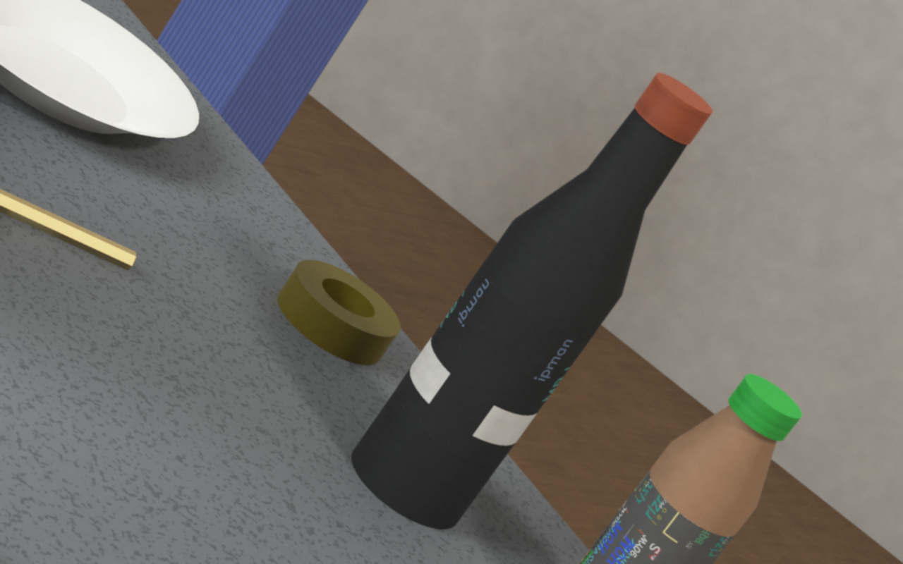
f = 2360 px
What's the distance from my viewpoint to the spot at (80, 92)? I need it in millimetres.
1279 mm

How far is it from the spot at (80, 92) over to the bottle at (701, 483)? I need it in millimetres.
445 mm

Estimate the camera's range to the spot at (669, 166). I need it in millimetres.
1040 mm

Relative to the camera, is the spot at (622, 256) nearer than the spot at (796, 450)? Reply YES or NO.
YES

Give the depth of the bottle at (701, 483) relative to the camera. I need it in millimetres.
1022 mm

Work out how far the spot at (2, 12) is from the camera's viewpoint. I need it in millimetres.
1301 mm

